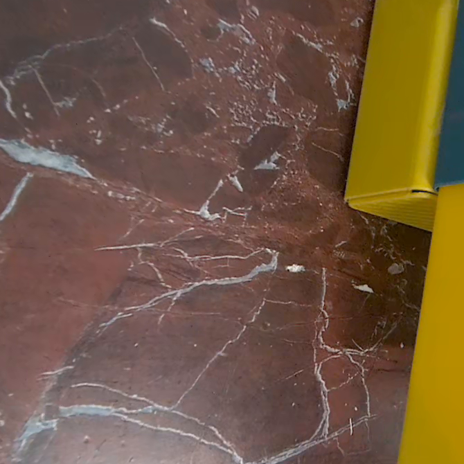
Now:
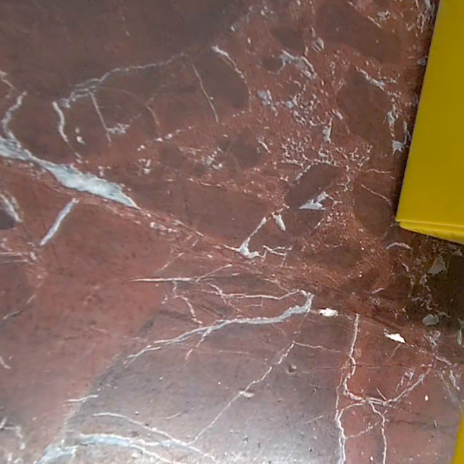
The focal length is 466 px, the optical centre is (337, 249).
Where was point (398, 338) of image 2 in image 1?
[367, 289]
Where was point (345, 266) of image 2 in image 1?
[305, 222]
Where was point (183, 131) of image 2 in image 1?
[131, 101]
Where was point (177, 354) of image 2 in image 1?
[149, 320]
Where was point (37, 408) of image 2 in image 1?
[13, 384]
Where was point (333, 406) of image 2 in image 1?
[311, 359]
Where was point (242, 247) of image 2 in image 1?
[202, 210]
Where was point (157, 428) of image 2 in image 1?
[137, 394]
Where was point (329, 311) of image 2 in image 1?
[296, 267]
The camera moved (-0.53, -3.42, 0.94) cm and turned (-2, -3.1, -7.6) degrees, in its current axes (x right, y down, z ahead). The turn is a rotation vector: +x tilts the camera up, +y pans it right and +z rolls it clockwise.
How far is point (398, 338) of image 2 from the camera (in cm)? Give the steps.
Match in image 1: (367, 289)
Lens distortion: small, but non-square pixels can throw off triangulation
Depth by eye ≈ 28.3 cm
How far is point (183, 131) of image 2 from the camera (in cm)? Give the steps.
Match in image 1: (131, 101)
Lens distortion: small, but non-square pixels can throw off triangulation
Depth by eye ≈ 21.3 cm
